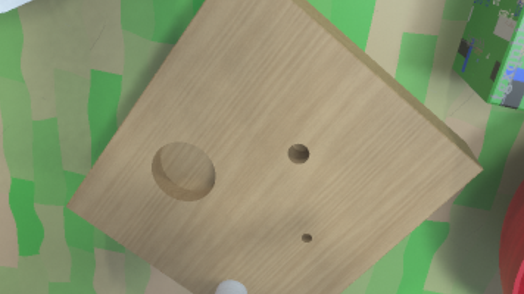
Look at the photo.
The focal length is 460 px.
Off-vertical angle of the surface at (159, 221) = 90 degrees
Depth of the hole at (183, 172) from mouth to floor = 1.1 centimeters
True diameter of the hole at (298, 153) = 0.9 centimeters
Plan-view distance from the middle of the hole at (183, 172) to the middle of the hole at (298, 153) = 4.9 centimeters
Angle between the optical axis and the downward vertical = 23 degrees
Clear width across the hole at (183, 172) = 2.7 centimeters
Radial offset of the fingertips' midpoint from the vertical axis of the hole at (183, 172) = 5.0 centimeters
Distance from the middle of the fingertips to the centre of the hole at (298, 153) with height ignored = 2.7 centimeters
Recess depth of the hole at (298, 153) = 1.4 centimeters
